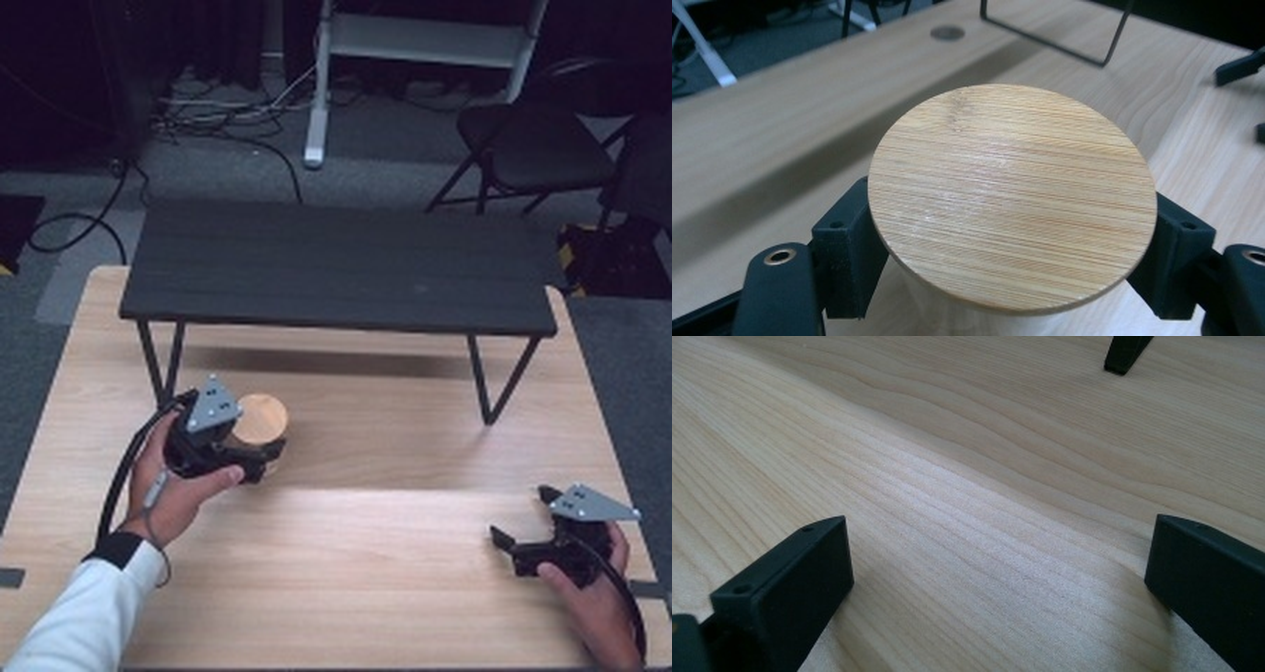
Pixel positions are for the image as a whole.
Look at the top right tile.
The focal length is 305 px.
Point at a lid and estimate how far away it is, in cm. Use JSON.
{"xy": [1010, 191], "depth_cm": 7.6}
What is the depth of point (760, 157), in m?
0.280
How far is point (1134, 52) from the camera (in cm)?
46.3
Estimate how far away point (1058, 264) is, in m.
0.064
